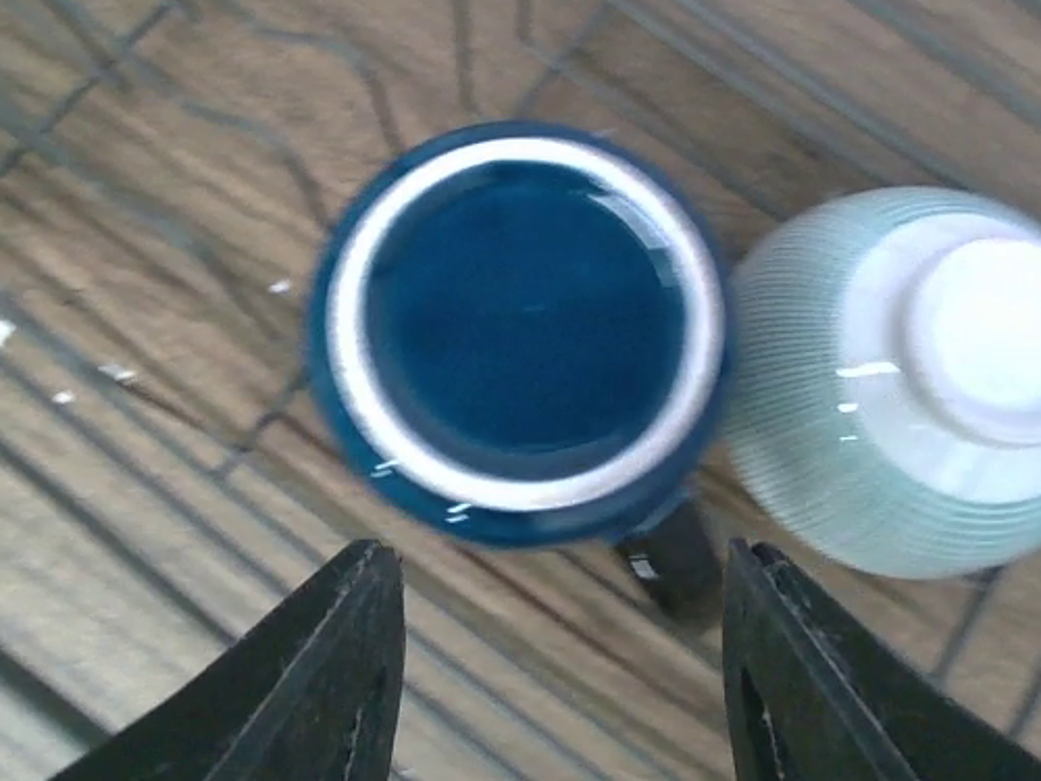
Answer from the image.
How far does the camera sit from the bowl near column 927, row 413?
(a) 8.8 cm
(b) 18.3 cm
b
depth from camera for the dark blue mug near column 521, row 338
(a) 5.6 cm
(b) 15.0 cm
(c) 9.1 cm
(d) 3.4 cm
b
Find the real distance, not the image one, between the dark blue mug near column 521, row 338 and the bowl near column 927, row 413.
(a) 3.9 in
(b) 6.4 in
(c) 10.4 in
a
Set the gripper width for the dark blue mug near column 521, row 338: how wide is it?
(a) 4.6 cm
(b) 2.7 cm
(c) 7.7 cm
c
